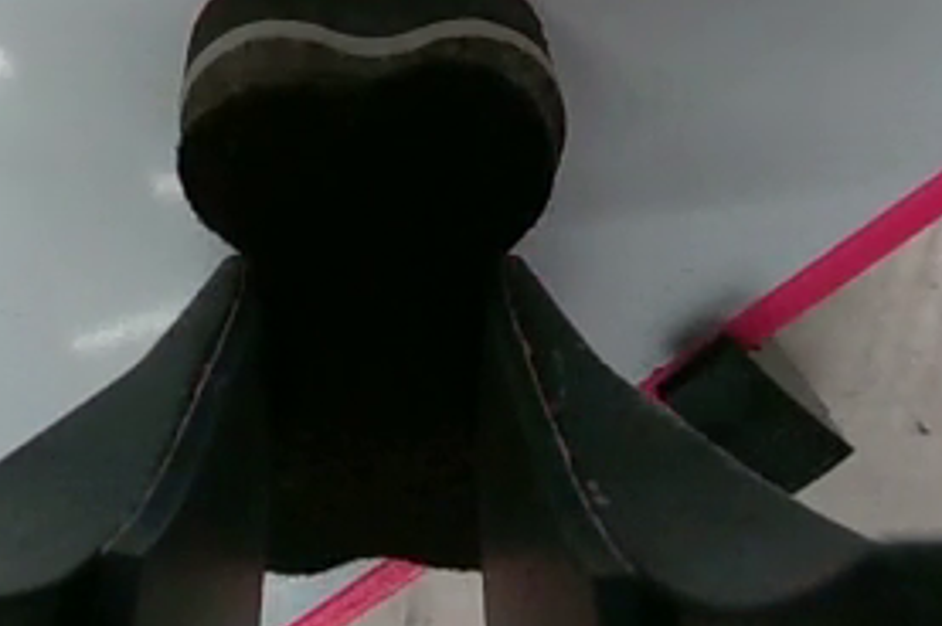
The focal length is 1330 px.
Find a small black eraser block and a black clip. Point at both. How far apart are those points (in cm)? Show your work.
Small black eraser block: at (372, 120), depth ≈ 13.5 cm
Black clip: at (770, 416), depth ≈ 17.7 cm
Difference in the image plane ≈ 6.6 cm
Depth difference = 17.7 - 13.5 = 4.2 cm
Total distance = √(difference in the image plane² + depth difference²) = √(6.6² + 4.2²) = 7.8 cm
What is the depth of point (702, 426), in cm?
17.9
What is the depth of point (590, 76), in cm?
16.4
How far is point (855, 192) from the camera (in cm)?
17.8
